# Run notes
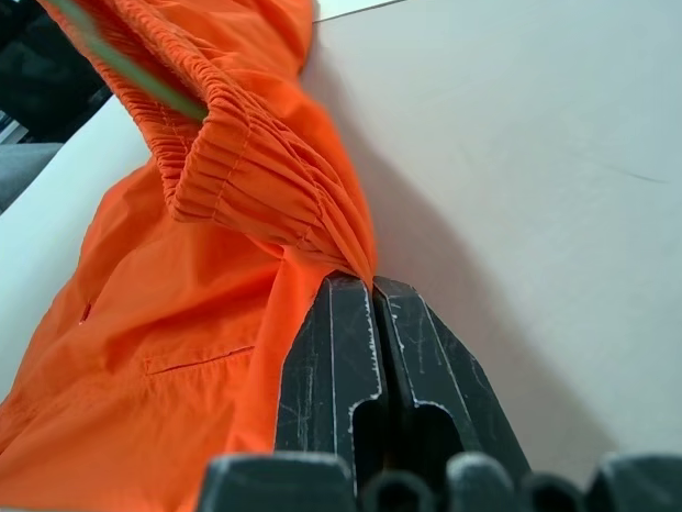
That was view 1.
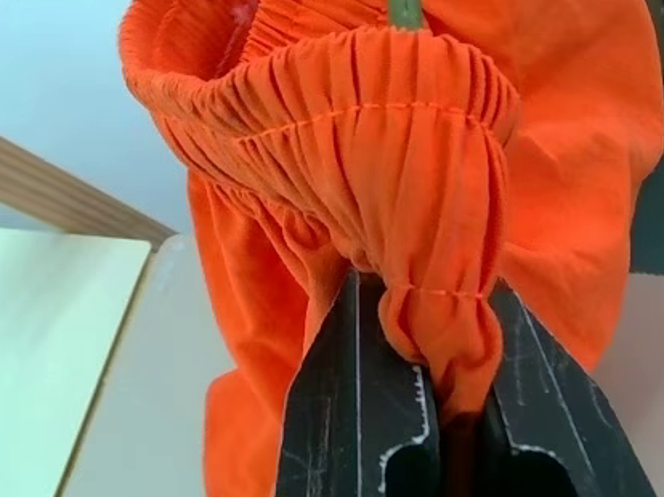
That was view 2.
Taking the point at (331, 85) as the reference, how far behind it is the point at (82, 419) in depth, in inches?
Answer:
15.0 inches.
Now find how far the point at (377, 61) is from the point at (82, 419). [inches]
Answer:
17.4 inches.
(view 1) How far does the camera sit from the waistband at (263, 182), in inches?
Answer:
3.4 inches.
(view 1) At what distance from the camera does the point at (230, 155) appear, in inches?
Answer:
3.4 inches.
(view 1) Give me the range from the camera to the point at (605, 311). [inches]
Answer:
4.4 inches.
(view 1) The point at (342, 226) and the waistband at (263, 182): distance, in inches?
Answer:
0.7 inches.
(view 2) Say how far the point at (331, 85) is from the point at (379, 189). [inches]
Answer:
0.5 inches.
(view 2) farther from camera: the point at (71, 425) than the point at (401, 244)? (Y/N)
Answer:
Y.
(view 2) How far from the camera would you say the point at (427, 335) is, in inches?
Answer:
2.4 inches.
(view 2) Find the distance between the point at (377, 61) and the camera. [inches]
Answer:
2.6 inches.
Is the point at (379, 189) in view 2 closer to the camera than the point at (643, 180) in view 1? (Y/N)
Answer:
Y.
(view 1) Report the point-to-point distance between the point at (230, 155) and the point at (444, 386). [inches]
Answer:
2.3 inches.
